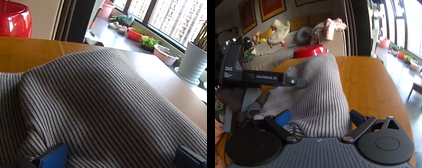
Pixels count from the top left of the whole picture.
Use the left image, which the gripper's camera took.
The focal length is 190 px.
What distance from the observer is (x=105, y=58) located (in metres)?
0.220

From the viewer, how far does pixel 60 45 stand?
385mm

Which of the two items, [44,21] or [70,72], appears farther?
[44,21]

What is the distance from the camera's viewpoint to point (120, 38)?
2.602 meters

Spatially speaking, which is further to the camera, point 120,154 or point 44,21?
point 44,21

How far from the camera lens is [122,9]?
3624 mm

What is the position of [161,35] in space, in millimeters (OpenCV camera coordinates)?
(845, -736, 2639)

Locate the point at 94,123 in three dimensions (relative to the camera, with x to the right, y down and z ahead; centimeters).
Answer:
(-0.8, 3.4, 15.7)

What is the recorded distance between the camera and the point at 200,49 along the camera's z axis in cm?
165.5

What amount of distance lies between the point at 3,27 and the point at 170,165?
0.453 m

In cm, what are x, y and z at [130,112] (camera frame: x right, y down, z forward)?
(2.4, 2.5, 16.5)

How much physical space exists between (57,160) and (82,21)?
1.382 m

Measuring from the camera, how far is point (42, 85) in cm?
17.9

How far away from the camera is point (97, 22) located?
2994 mm

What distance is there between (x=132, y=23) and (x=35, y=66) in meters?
3.099

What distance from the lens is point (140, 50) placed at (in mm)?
2366

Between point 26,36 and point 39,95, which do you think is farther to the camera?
point 26,36

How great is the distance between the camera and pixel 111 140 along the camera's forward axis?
14.7 cm

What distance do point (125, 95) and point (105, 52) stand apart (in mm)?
76

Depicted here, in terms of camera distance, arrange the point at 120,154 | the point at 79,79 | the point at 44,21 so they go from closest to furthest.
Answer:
the point at 120,154
the point at 79,79
the point at 44,21

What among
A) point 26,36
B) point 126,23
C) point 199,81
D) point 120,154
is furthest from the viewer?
point 126,23

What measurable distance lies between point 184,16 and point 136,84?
2630 millimetres

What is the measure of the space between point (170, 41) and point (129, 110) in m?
2.568
